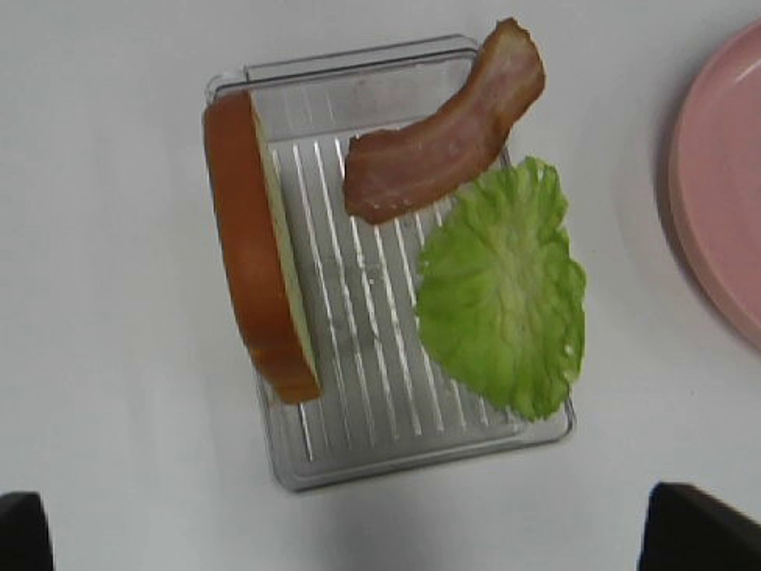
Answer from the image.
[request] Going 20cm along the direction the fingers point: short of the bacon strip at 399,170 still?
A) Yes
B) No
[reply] A) Yes
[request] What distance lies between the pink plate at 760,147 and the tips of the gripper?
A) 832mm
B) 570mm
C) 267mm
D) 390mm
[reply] D) 390mm
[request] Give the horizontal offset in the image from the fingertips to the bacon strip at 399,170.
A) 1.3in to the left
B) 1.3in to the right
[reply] B) 1.3in to the right
